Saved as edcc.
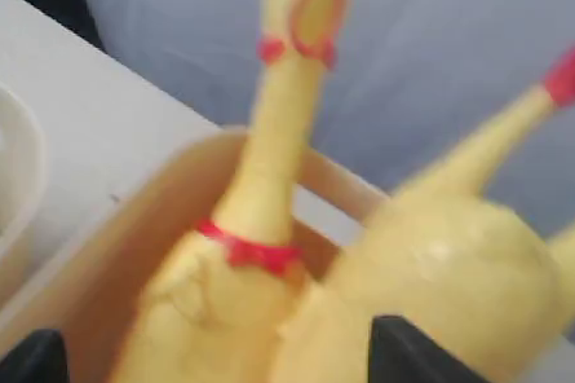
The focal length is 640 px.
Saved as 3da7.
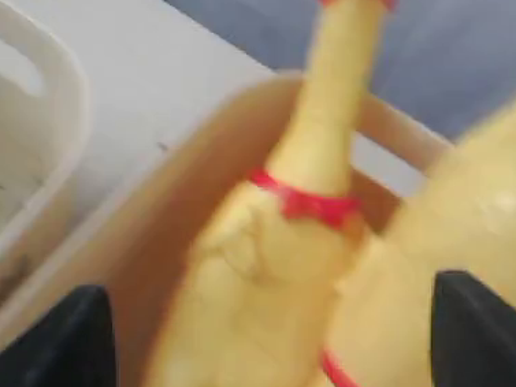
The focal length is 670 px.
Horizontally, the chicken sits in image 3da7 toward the right.
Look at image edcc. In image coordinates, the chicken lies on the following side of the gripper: right.
